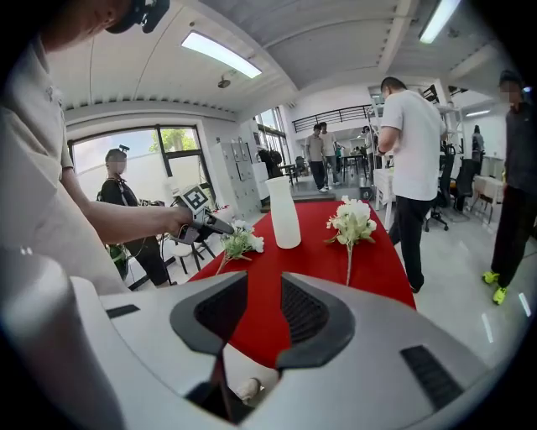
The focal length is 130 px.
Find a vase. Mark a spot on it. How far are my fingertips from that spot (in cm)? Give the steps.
Where the fingertips would meet: at (258, 271), depth: about 10.7 cm
Vase: at (284, 211), depth: about 39.3 cm
Forward = object depth - fingertip depth = 39.3 - 10.7 = 28.6 cm
Right of the fingertips: about 6.0 cm
Down from the fingertips: about -5.5 cm
Total distance = sqrt(forward^2 + right^2 + down^2) = sqrt(28.6^2 + 6.0^2 + (-5.5)^2) = 29.7 cm
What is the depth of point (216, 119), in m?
2.71
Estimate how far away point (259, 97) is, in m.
2.55
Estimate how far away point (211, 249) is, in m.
2.11
